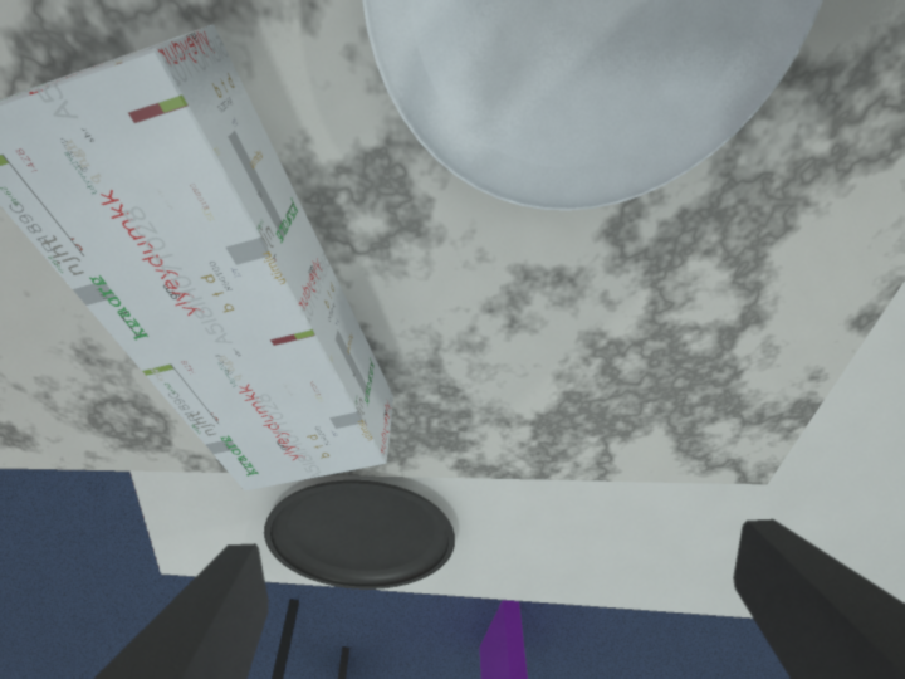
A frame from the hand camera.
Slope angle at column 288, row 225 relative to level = 90°
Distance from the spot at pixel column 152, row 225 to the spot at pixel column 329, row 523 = 0.26 metres
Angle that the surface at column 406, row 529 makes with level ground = 0°
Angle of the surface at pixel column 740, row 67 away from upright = 70°
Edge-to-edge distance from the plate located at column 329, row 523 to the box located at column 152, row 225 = 0.05 metres
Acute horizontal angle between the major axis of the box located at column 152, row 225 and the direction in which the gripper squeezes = 75°
